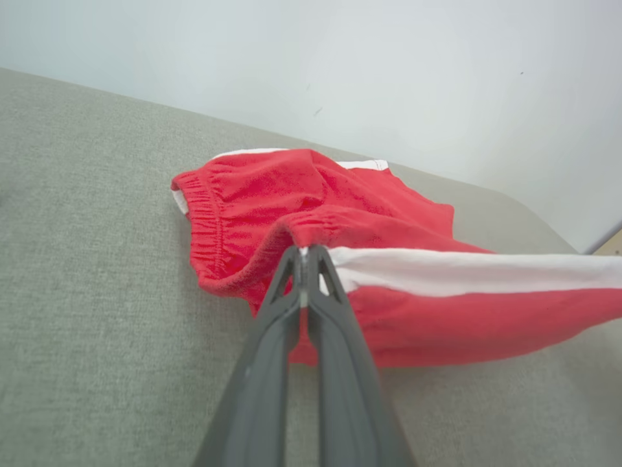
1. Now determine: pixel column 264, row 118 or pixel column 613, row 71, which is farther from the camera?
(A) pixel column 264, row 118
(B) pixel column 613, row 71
B
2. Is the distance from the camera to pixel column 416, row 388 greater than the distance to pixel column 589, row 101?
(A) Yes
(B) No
B
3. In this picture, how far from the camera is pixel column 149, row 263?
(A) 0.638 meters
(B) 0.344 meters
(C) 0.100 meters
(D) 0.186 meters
D
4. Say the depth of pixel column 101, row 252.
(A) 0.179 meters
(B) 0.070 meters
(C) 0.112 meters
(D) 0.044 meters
A
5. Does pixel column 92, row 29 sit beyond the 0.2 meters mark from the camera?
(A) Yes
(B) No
A
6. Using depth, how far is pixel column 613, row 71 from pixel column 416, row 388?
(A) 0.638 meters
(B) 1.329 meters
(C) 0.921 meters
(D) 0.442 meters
C
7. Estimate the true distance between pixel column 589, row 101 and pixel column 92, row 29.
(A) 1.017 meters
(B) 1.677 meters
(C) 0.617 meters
A
